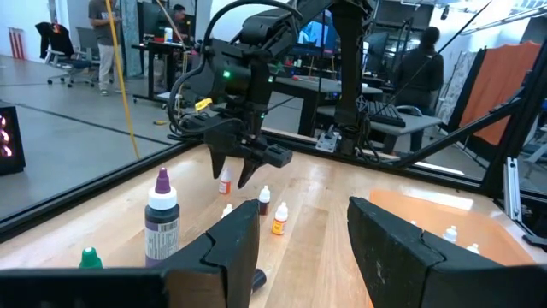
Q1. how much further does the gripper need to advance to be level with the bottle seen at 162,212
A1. 144 millimetres

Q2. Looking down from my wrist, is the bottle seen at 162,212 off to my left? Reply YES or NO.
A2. YES

